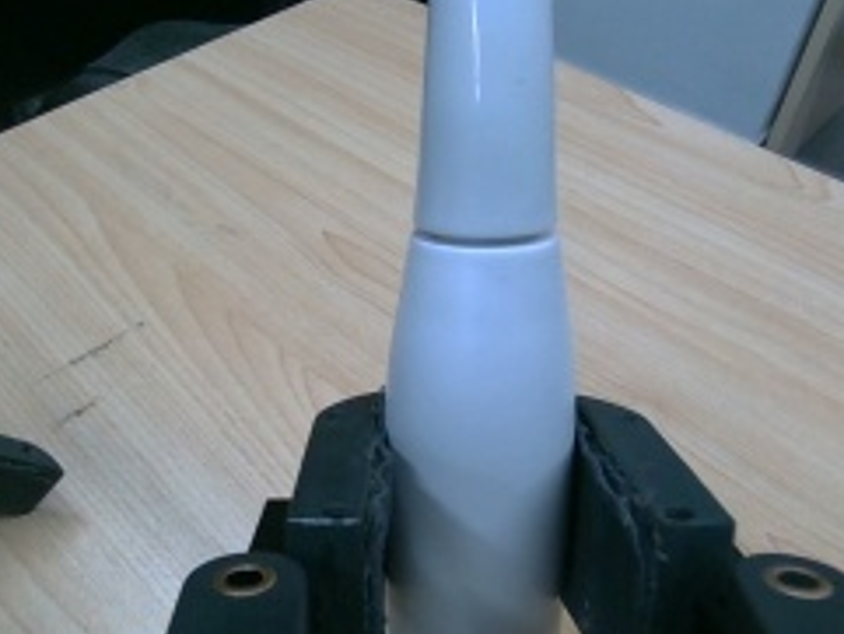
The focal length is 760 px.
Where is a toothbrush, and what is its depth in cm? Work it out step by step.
Location: (478, 394)
Endpoints: (386, 409), (572, 409)
Apparent span = 572 − 386 = 186 px
True span ≈ 2.2 cm
Distance from the camera = focal length × true span ÷ apparent span = 760 × 2.2 ÷ 186 = 9.0 cm
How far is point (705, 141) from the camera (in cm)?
34.6
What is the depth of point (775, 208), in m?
0.32
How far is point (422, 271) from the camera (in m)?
0.09
